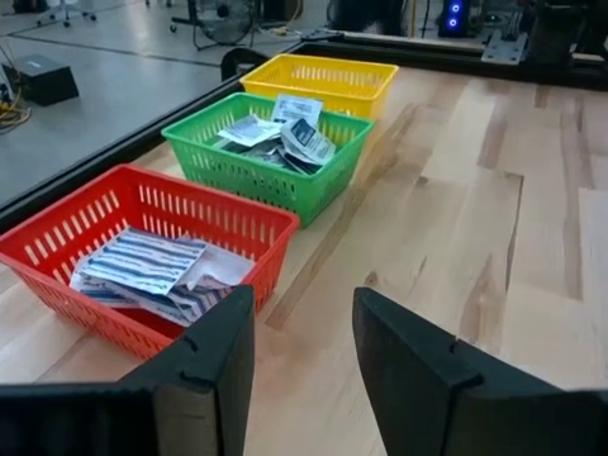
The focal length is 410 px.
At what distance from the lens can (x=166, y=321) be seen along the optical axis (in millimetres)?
235

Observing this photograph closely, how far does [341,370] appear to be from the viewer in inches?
9.29

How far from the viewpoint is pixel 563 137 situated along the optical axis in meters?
0.479

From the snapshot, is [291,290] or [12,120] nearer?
[291,290]

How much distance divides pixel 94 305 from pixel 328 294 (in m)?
0.148

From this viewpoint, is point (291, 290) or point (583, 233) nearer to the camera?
point (291, 290)

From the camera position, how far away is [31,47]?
359.2 centimetres

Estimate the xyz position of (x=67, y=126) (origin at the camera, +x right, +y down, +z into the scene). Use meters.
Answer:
(-1.457, -0.630, 2.406)

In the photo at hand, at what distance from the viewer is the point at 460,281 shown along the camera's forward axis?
29.5cm

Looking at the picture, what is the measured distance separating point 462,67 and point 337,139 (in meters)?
0.373

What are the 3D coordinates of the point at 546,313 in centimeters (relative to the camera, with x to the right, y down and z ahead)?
(15.4, 5.5, 27.4)

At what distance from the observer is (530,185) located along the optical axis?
397 millimetres

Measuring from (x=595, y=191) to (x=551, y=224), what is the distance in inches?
3.16

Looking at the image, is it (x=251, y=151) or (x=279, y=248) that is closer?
(x=279, y=248)

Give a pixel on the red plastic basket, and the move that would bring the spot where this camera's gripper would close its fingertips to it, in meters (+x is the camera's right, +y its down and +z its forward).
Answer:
[142, 257], offset (-0.104, -0.001, 0.143)

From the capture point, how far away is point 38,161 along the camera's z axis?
205.6 cm

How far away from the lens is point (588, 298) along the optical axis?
286 mm

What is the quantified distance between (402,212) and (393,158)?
9.5cm
